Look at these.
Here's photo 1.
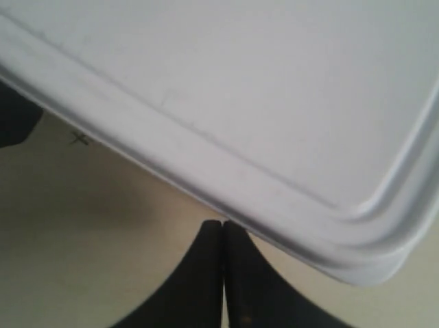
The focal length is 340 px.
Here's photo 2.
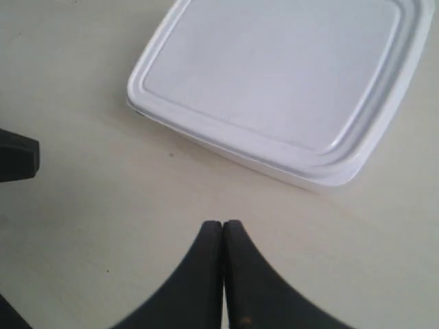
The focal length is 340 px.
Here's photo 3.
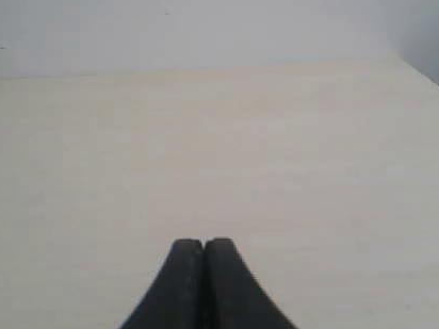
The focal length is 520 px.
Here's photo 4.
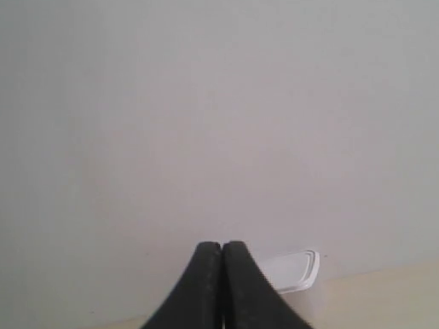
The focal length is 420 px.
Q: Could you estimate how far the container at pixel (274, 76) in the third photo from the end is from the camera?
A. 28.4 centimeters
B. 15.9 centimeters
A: A
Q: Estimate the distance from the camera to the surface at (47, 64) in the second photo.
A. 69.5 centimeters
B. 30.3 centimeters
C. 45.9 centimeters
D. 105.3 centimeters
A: C
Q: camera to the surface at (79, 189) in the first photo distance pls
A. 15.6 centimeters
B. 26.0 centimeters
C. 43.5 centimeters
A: A
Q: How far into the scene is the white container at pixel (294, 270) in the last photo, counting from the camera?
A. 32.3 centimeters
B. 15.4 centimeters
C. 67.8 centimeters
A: C
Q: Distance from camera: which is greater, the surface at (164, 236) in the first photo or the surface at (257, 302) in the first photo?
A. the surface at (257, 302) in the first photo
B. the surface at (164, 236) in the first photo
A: B
